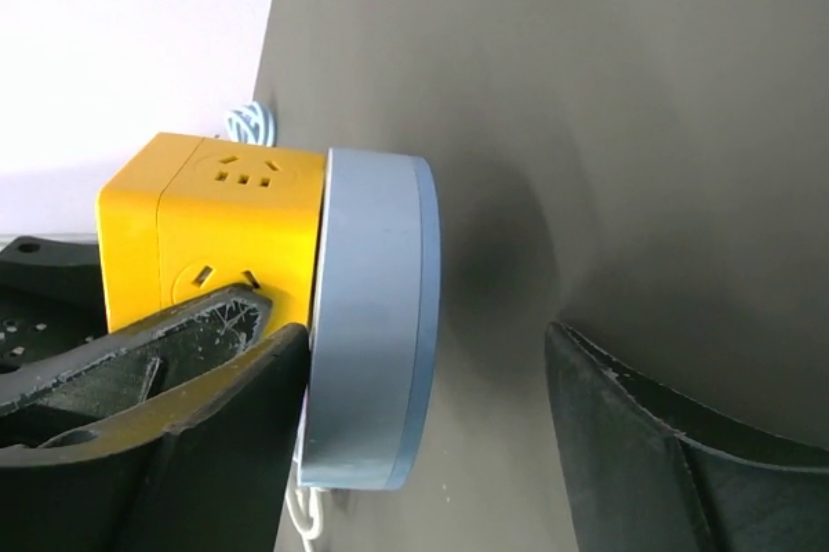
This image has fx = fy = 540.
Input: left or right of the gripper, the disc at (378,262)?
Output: Left.
